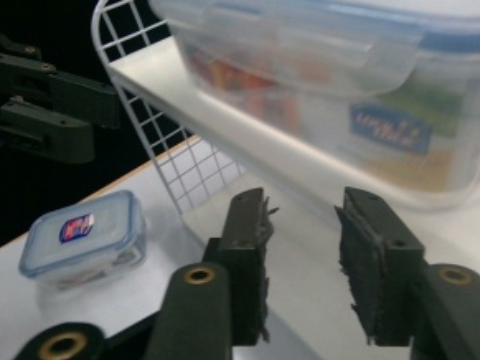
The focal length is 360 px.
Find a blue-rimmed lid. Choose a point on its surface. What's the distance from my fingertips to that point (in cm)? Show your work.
Where the fingertips would meet: pixel (301, 218), depth: about 11.2 cm
Blue-rimmed lid: pixel (83, 240), depth: about 38.0 cm
Ahead = object depth - fingertip depth = 38.0 - 11.2 = 26.8 cm
Right of the fingertips: about -21.1 cm
Down from the fingertips: about 3.9 cm
Straight-line distance = sqrt(ahead^2 + right^2 + down^2) = sqrt(26.8^2 + (-21.1)^2 + 3.9^2) = 34.3 cm
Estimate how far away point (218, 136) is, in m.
0.20
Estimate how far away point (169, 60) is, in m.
0.29
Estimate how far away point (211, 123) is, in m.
0.21
